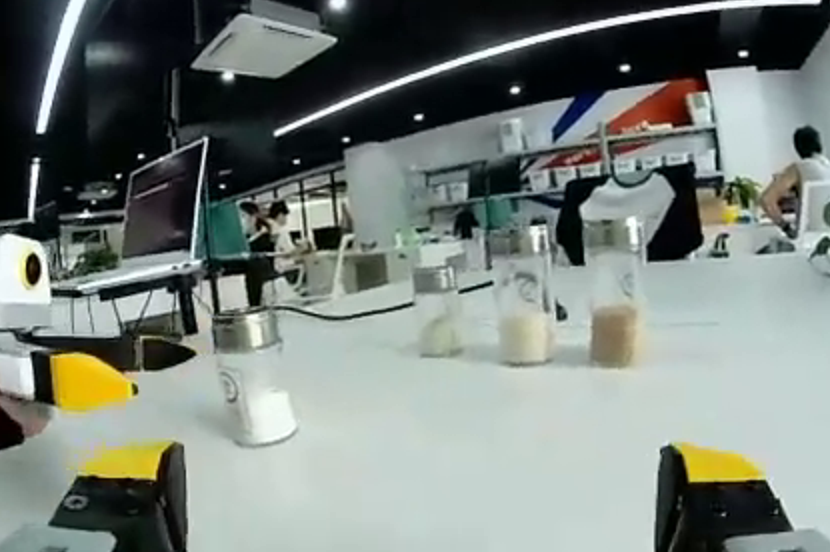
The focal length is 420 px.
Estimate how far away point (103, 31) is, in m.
0.741
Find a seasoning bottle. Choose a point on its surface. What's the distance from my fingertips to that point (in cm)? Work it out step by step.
Where the fingertips would meet: pixel (456, 434), depth ≈ 12.8 cm
Seasoning bottle: pixel (521, 251), depth ≈ 34.7 cm
Ahead = object depth − fingertip depth = 34.7 − 12.8 = 21.9 cm
Right of the fingertips ≈ 7.2 cm
Down from the fingertips ≈ -6.4 cm
Straight-line distance = √(ahead² + right² + down²) = √(21.9² + 7.2² + (-6.4)²) = 23.9 cm
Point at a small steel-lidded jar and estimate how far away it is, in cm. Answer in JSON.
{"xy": [247, 337], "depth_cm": 23.8}
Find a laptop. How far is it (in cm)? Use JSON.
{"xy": [167, 191], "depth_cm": 75.9}
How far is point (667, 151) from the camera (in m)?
4.173
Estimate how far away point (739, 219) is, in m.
2.238
